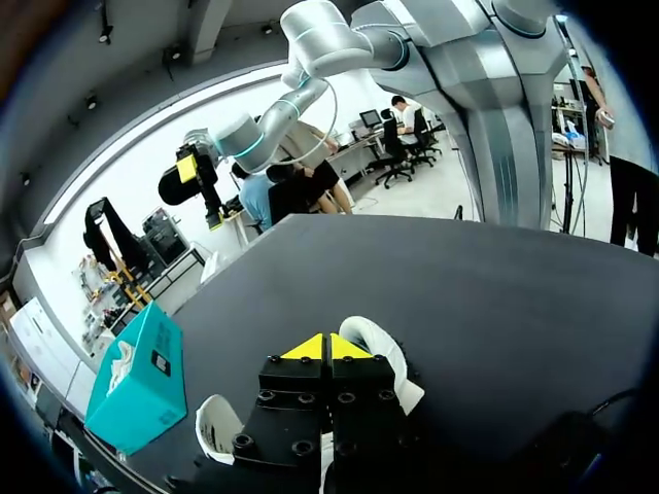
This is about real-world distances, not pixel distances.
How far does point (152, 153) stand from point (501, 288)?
347.1cm

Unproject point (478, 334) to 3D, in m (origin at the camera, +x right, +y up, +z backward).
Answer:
(0.183, -0.101, -0.205)

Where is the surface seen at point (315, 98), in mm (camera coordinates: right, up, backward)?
(-44, 537, -623)

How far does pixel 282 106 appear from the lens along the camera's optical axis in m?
0.525

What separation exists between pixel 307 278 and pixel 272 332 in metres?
0.155

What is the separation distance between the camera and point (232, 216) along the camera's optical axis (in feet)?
7.779

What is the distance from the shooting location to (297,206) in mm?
1850

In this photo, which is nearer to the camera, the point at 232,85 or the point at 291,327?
the point at 291,327

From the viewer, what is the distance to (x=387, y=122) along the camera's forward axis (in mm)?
2505

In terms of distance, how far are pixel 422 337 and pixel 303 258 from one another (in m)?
0.396

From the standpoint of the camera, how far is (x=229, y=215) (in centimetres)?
243.3

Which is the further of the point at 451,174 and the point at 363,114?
the point at 363,114

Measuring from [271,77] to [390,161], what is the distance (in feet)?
8.019

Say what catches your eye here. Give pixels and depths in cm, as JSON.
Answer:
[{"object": "white shoe", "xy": [383, 349], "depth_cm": 15.5}]

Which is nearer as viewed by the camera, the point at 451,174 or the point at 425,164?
the point at 451,174

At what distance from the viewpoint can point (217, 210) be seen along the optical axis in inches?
12.56

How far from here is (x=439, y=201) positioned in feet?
6.880

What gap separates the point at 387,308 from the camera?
317 millimetres
